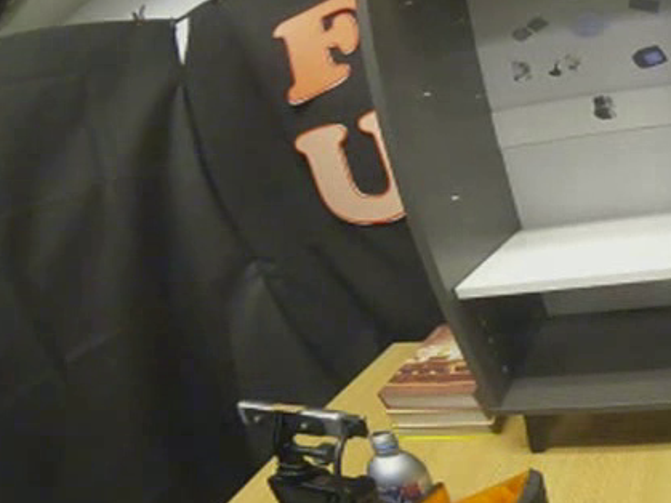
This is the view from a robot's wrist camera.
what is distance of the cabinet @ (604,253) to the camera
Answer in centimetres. ~55.6 centimetres
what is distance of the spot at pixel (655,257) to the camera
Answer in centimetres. ~48.3 centimetres
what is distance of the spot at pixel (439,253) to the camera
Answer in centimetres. ~58.2 centimetres
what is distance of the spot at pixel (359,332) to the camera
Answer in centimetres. ~137.3 centimetres
